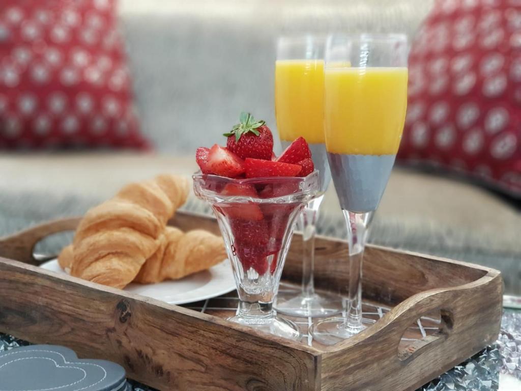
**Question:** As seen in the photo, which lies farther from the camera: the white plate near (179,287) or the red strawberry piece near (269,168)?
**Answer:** the white plate

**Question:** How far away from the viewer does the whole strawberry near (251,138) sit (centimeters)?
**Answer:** 71.9 centimeters

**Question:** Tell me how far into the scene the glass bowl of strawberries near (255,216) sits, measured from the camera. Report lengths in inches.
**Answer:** 28.0 inches

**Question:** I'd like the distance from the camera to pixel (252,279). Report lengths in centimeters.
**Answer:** 74.1 centimeters

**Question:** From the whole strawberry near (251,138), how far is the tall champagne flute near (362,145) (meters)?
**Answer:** 0.082 meters

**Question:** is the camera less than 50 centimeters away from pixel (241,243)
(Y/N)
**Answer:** N

